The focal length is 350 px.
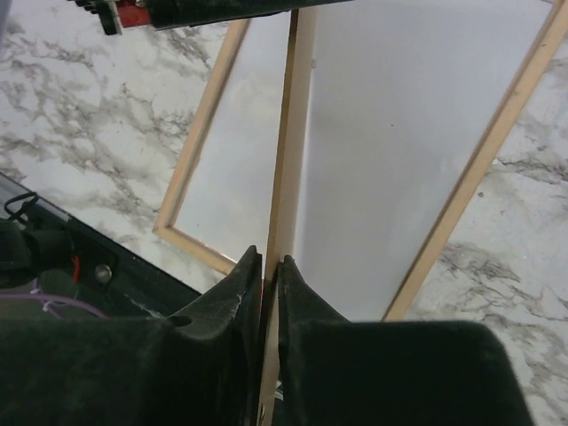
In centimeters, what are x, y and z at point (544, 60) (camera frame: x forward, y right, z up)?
(33.1, 24.8, 14.9)

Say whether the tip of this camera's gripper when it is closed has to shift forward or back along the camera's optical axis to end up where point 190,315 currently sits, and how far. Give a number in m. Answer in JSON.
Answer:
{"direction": "back", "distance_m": 0.067}

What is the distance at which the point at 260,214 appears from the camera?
451 millimetres

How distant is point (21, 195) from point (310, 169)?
48.8 cm

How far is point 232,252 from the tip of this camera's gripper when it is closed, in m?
0.326

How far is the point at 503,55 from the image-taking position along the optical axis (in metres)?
0.351

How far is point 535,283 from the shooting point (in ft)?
1.209

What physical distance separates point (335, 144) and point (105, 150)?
13.49 inches

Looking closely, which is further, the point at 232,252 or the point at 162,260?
the point at 162,260

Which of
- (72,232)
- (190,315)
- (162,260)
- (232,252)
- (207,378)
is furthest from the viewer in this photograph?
(72,232)

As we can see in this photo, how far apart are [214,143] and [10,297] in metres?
0.468

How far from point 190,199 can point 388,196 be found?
0.261 m

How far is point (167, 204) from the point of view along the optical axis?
477 millimetres

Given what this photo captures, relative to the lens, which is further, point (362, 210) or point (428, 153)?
point (362, 210)

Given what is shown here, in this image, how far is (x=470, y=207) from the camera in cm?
37.9

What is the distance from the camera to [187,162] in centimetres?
46.3

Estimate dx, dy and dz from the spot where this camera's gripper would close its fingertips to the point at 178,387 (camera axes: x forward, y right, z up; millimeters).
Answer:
(-100, -10, -5)

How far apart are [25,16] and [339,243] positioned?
588 millimetres

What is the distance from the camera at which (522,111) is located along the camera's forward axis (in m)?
0.357

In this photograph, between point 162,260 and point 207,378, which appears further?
point 162,260

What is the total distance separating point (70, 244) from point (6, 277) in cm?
10.8

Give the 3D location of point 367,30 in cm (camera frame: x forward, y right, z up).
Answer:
(39.0, 9.2, 20.9)

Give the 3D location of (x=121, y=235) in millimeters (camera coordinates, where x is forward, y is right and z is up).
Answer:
(519, -248, -30)

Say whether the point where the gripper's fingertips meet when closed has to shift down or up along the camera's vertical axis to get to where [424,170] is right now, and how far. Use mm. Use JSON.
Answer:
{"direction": "up", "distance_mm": 69}

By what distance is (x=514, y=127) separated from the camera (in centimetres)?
36.0

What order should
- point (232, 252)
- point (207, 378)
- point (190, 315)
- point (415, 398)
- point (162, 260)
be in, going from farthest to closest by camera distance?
point (162, 260), point (232, 252), point (190, 315), point (207, 378), point (415, 398)

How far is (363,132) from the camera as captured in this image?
0.403m
